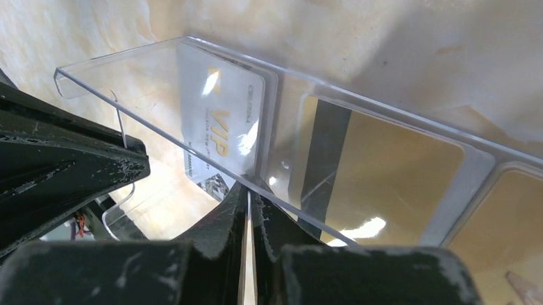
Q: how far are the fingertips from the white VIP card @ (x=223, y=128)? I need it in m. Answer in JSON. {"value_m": 0.029}
